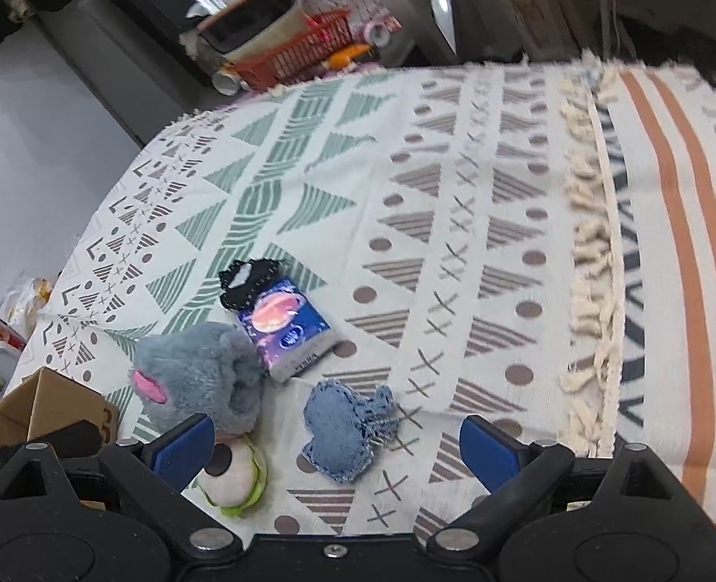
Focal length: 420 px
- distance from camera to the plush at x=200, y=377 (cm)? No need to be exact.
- 23cm
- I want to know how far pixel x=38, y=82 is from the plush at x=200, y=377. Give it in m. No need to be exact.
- 1.64m
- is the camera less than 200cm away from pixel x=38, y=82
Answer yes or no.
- Yes
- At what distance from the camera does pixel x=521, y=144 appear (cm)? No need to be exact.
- 34cm
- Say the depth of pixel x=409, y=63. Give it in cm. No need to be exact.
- 61cm
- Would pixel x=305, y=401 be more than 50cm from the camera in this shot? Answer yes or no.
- No
